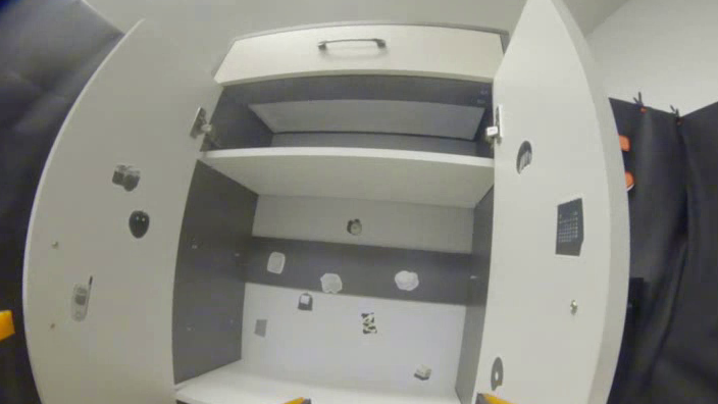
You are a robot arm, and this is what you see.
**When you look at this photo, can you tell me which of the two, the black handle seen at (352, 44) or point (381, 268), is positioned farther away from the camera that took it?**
point (381, 268)

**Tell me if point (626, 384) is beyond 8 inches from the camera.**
yes

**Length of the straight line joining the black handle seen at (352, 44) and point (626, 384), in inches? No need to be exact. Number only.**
44

